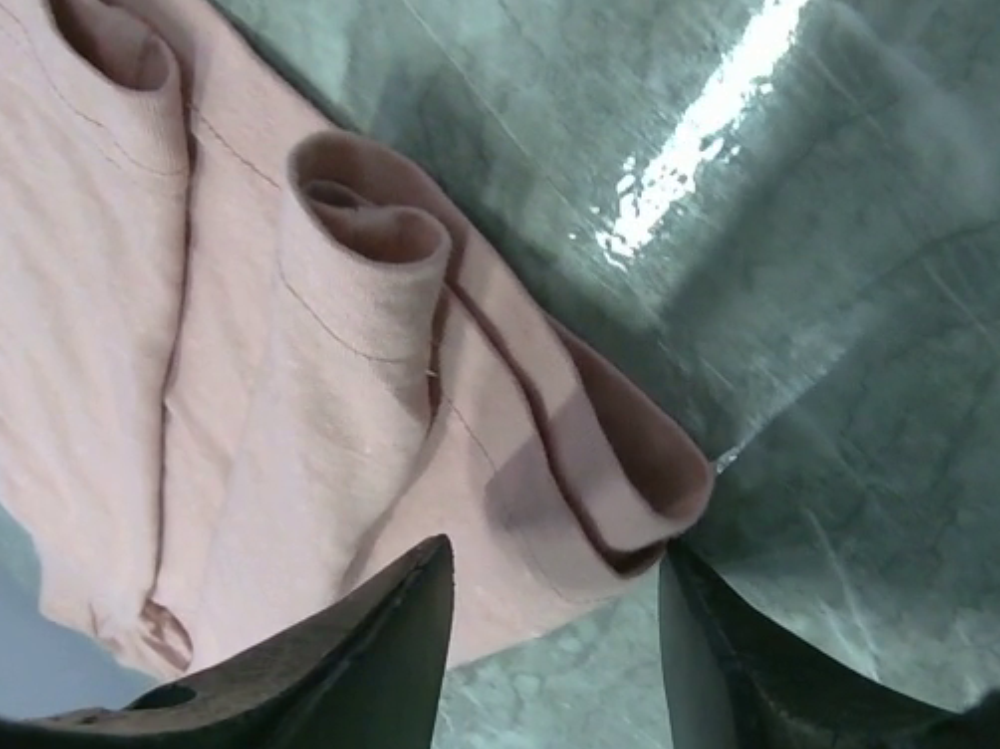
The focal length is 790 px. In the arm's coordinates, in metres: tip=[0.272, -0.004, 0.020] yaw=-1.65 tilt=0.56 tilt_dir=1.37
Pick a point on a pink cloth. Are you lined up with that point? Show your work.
Pink cloth: at (170, 242)
Going straight down, the gripper lands at: (553, 555)
Error right in the image ≈ -0.101 m
Error up in the image ≈ 0.033 m
Image right, in the arm's axes = (cos(yaw), sin(yaw)) = (cos(-1.65), sin(-1.65)) = (-0.079, -0.997)
Image up, in the arm's axes = (-sin(yaw), cos(yaw)) = (0.997, -0.079)
Move = error right * image right + error up * image up = -0.101 * (-0.079, -0.997) + 0.033 * (0.997, -0.079) = (0.041, 0.098) m
New position = tip + move = (0.272, -0.004) + (0.041, 0.098) = (0.313, 0.094) m
Length of the move = sqrt(0.041^2 + 0.098^2) = 0.106 m
Lined up (within 0.02 m)? 0.106 >= 0.02, so no
